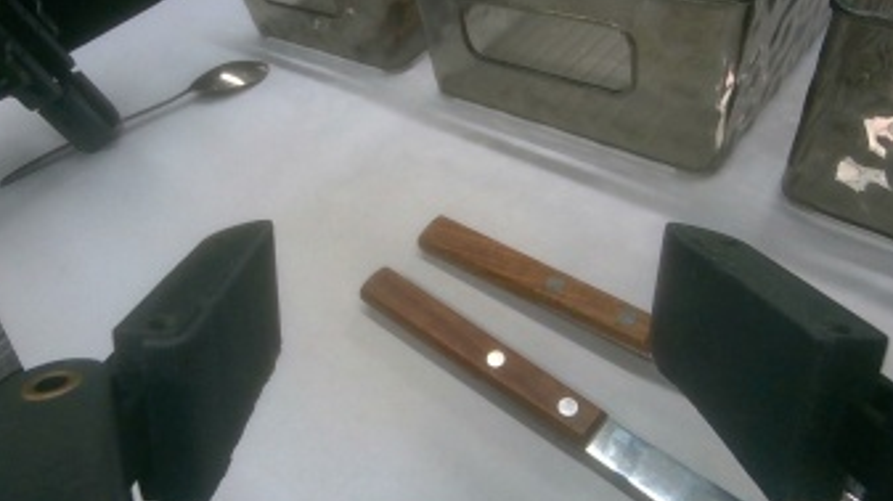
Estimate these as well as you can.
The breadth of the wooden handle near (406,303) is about 0.014 meters.
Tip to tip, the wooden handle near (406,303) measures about 0.096 meters.
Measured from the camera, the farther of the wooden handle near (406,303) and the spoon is the spoon.
